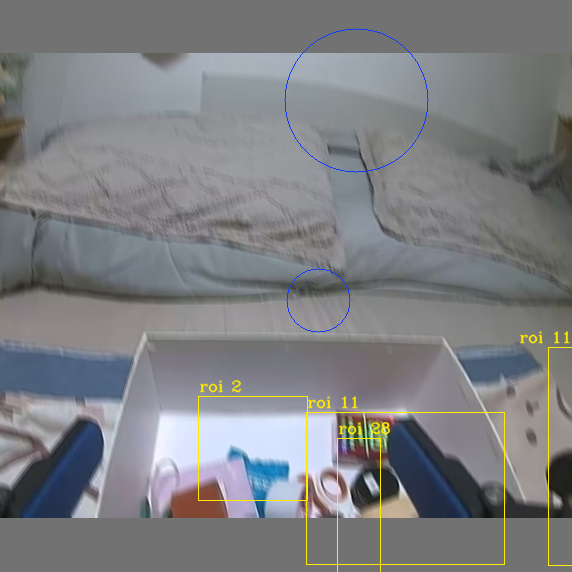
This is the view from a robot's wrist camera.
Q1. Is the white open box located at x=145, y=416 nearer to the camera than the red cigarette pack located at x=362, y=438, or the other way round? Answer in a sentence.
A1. Between the red cigarette pack located at x=362, y=438 and the white open box located at x=145, y=416, the one more in the foreground is the white open box.

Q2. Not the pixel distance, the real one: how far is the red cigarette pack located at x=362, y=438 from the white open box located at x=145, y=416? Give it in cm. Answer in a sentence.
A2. The vector from the red cigarette pack located at x=362, y=438 to the white open box located at x=145, y=416 has a length of 22.0 cm.

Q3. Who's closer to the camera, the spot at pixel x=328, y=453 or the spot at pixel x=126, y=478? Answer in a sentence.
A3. The nearer to the camera, of the spot at pixel x=328, y=453 and the spot at pixel x=126, y=478, is the spot at pixel x=126, y=478.

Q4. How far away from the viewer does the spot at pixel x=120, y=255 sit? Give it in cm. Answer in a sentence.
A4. In camera coordinates, the spot at pixel x=120, y=255 has a depth of 54.0 cm.

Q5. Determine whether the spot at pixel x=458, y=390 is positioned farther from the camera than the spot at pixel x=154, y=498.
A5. yep

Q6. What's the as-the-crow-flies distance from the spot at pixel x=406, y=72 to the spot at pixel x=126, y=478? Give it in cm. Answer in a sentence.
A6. Going straight from the spot at pixel x=406, y=72 to the spot at pixel x=126, y=478 covers 117.2 cm.

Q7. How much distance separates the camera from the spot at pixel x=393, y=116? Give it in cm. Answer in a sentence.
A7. The depth of the spot at pixel x=393, y=116 is 93.4 cm.

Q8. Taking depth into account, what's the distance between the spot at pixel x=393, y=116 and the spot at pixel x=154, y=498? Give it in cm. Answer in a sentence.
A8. Between the spot at pixel x=393, y=116 and the spot at pixel x=154, y=498, the distance is 109.5 cm.

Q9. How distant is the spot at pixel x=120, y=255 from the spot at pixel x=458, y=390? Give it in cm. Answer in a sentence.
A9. The direct distance between the spot at pixel x=458, y=390 and the spot at pixel x=120, y=255 works out to 54.2 cm.

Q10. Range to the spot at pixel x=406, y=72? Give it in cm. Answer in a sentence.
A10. The range from the camera to the spot at pixel x=406, y=72 is 87.5 cm.

